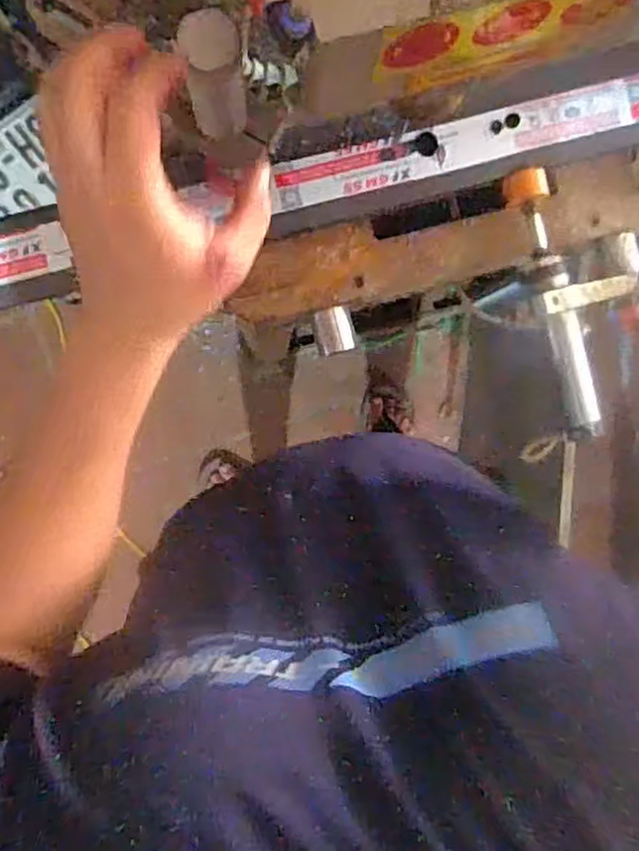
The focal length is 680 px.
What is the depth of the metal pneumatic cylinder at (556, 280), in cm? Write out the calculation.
Endpoints: (521, 169), (588, 435)
Physical size ≈ 27.5 cm
Apparent size = √((588 − 521)² + (435 − 169)²) = 274 px
Depth = focal length × physical size ÷ apparent size = 680 × 27.5 ÷ 274 = 68.2 cm
